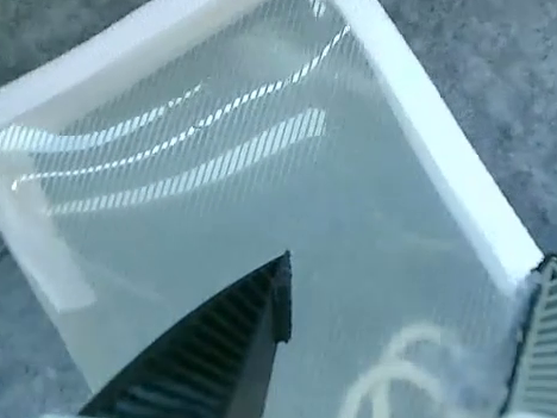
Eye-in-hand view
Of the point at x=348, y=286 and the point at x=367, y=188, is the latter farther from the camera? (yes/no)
Yes
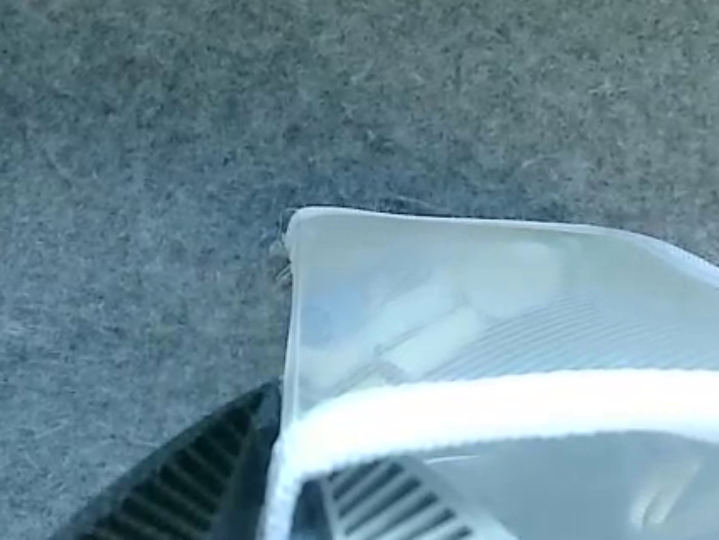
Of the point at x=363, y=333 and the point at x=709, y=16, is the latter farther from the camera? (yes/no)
Yes
